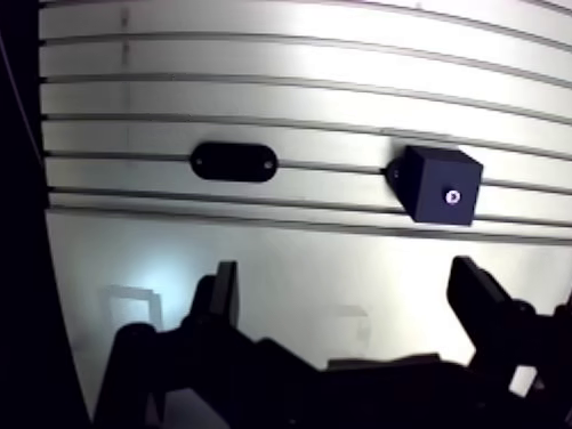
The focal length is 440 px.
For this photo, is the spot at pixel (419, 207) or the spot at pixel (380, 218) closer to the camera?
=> The spot at pixel (419, 207) is nearer.
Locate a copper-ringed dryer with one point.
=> The camera can't see the copper-ringed dryer from here.
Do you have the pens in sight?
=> No
